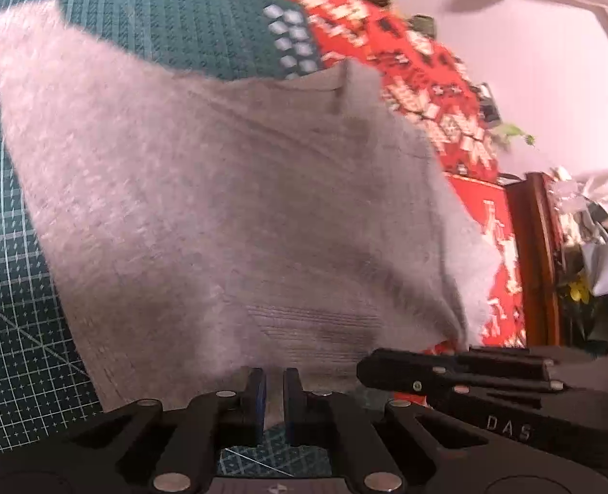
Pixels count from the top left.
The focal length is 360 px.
[request] Give the depth of the point at x=443, y=216 relative to the camera.
[A] 62.5 centimetres [B] 31.9 centimetres
[reply] B
[request] Which has the lower depth value, the point at x=154, y=369 or the point at x=559, y=279?
[A] the point at x=154, y=369 [B] the point at x=559, y=279
[reply] A
[request] Tell me if the point at x=484, y=417 is farther away than the point at x=272, y=265.
[A] Yes [B] No
[reply] B
[request] Who's closer to the camera, the point at x=466, y=451 or the point at x=12, y=308?
[A] the point at x=466, y=451 [B] the point at x=12, y=308
[reply] A
[request] How far is it from the point at x=154, y=369 over to the point at x=559, y=279?
[A] 86.9 centimetres [B] 129.4 centimetres
[reply] A
